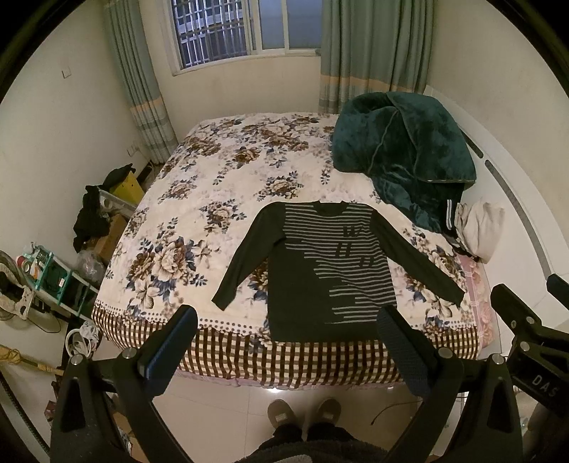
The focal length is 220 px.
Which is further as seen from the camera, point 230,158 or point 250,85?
point 250,85

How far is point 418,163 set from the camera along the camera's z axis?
3.002 feet

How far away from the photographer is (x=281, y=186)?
3.358 feet

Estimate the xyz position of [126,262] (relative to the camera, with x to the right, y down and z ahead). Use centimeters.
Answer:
(-75.2, 10.4, 81.4)

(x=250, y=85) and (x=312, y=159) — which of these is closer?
(x=312, y=159)

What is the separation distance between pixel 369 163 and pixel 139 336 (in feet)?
4.188

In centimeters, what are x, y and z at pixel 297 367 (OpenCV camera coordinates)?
(3.2, 37.9, 57.5)

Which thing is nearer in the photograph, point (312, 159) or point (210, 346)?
point (210, 346)

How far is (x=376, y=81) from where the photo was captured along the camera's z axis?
1316 mm

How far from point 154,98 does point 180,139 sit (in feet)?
1.930

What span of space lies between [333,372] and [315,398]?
0.474m

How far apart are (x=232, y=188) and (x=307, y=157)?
17.45 inches

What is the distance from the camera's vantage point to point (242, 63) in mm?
1354

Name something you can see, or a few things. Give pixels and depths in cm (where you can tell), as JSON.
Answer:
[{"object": "dark green fleece blanket", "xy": [402, 157], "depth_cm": 95.7}, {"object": "floral bed", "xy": [221, 178], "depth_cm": 108.8}, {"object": "dark long-sleeved sweater", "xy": [320, 271], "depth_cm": 75.9}, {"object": "small shelf", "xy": [53, 274]}]

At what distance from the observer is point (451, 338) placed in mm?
565

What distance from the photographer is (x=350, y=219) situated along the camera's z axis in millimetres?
892

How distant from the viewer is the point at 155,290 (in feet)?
2.377

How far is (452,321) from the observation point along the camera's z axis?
606mm
